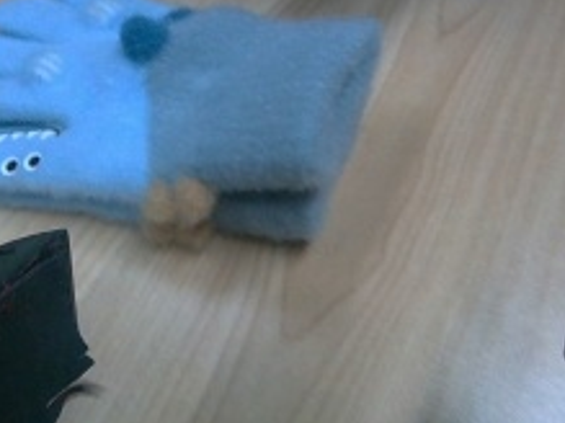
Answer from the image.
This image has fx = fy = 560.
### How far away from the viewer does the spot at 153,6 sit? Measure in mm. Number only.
180

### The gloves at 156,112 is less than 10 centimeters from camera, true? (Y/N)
N

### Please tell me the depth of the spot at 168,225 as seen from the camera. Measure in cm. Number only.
14.0

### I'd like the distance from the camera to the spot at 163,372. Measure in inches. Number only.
5.0

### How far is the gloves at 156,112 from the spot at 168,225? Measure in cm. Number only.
3.0

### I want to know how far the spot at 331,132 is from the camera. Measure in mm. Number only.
134

